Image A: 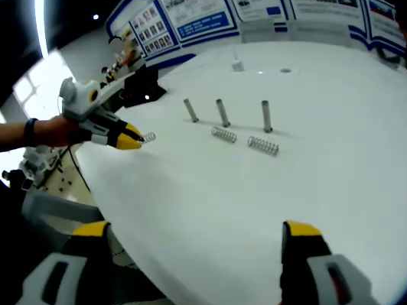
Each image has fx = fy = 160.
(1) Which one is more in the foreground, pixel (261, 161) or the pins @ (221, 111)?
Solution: pixel (261, 161)
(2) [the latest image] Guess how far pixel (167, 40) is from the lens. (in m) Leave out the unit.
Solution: 2.51
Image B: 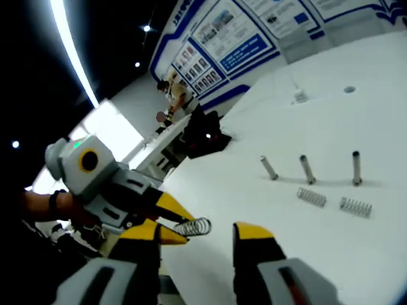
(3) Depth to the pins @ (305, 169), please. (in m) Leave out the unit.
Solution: 0.21
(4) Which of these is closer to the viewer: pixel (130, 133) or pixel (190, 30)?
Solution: pixel (190, 30)
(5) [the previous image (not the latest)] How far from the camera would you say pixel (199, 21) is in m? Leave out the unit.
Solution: 1.89
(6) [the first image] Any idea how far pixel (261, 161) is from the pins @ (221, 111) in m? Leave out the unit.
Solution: 0.12
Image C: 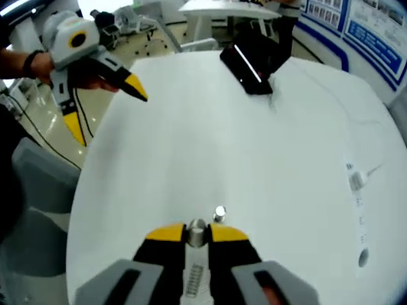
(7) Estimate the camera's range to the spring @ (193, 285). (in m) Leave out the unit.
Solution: 0.17
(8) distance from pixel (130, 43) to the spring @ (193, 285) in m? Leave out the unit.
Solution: 3.84
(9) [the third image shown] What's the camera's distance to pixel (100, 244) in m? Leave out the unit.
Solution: 0.20
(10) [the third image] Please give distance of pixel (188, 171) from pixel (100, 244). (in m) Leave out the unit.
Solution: 0.21
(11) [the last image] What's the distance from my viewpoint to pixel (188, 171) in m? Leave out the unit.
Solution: 0.27
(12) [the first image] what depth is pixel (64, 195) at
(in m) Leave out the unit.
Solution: 1.74
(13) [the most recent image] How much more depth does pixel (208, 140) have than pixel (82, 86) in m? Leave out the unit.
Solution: 0.11
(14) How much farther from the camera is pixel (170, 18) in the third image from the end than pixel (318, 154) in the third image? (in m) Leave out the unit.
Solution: 1.78
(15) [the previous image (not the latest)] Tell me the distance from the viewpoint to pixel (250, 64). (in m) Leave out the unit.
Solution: 2.21
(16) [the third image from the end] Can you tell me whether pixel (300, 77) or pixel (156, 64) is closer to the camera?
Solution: pixel (300, 77)
